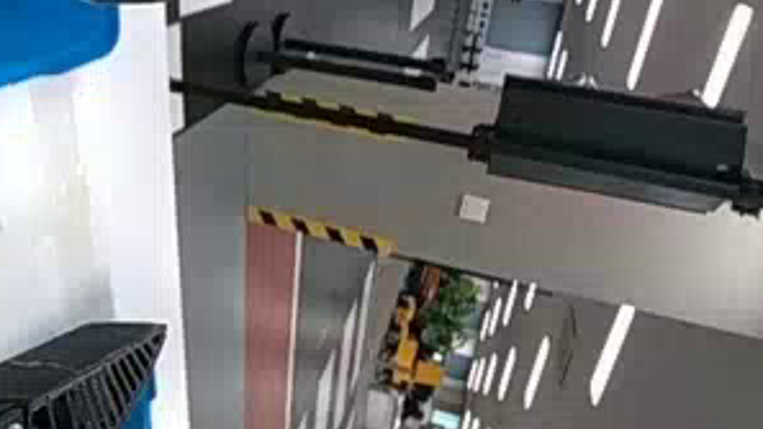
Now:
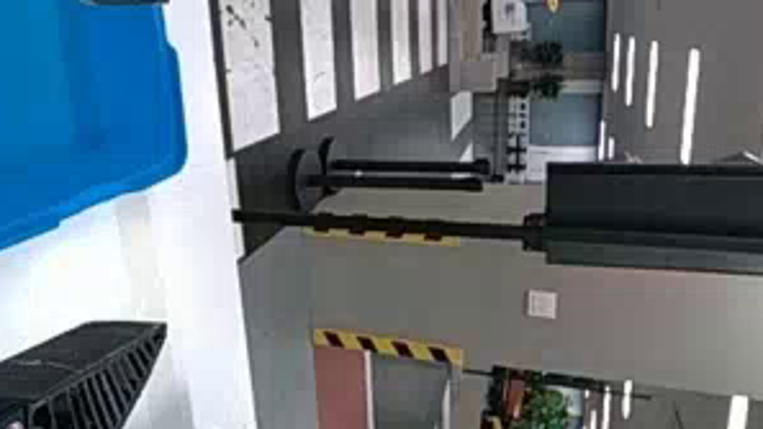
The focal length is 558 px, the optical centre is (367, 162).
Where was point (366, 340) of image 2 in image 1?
[299, 222]
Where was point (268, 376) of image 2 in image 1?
[199, 247]
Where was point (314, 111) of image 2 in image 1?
out of view
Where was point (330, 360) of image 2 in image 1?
[262, 236]
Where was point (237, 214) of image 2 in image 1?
[178, 86]
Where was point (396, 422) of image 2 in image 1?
[321, 293]
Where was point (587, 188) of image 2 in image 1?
[540, 107]
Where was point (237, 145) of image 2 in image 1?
[184, 9]
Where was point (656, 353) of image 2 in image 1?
[569, 264]
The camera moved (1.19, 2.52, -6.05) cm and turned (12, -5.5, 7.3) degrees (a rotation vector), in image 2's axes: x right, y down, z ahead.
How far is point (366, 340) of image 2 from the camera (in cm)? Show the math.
In image 1: (299, 222)
Lens distortion: small
Corrected for the turn = (299, 222) rotated by (-12, 5.5, -7.3) degrees = (367, 349)
Shift in y = 349 - 340 = 9 px, too small to triangulate
Depth ≈ 288.2 cm
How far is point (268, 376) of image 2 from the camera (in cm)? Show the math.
In image 1: (199, 247)
Lens distortion: small
Corrected for the turn = (199, 247) rotated by (-12, 5.5, -7.3) degrees = (268, 387)
Shift in y = 387 - 376 = 11 px
Pixels from centre = 387 - 162 = 225 px
Depth = (focal length * move down - pixels from centre * move ahead) / shift = (558 * 2.52 - 225 * (-6.05)) / 11 = (1406.16 - (-1361.25)) / 11 = 2767.41 / 11 = 251.6 cm
